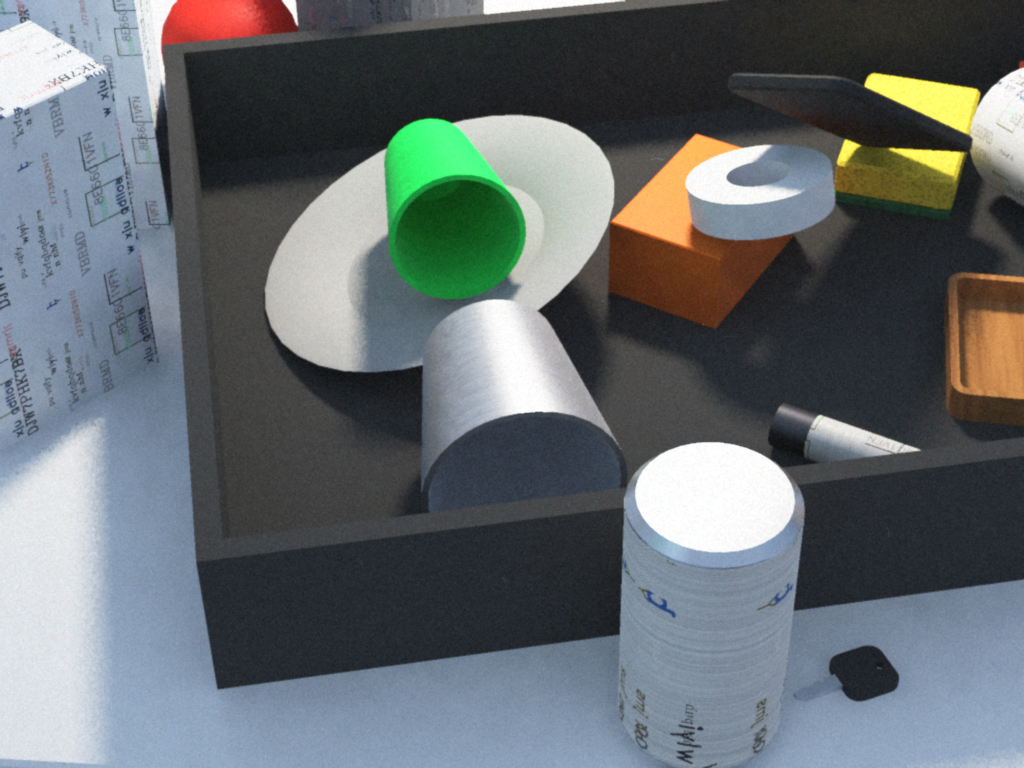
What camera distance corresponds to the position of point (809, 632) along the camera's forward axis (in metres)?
0.825

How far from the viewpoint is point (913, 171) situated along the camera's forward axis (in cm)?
103.6

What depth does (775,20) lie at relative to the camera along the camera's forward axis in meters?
1.101

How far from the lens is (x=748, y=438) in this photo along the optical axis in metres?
0.915

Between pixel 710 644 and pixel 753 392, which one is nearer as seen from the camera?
pixel 710 644

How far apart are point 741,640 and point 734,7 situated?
0.485 m

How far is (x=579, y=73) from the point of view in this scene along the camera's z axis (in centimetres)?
110.1

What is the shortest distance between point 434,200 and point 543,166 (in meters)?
0.061

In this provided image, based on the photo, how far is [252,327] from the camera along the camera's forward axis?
3.226ft

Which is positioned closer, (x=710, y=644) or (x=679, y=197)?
(x=710, y=644)

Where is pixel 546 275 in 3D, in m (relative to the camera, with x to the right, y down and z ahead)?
(0.017, -0.052, 0.937)

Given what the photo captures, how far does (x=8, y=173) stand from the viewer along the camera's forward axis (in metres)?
0.845

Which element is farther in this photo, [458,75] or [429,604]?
[458,75]

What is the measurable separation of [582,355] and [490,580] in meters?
0.201

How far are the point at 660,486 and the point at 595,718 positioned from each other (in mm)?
124

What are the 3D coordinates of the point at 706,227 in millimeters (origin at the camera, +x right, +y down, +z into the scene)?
(95, -76, 946)

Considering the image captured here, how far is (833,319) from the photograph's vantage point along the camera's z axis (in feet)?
3.223

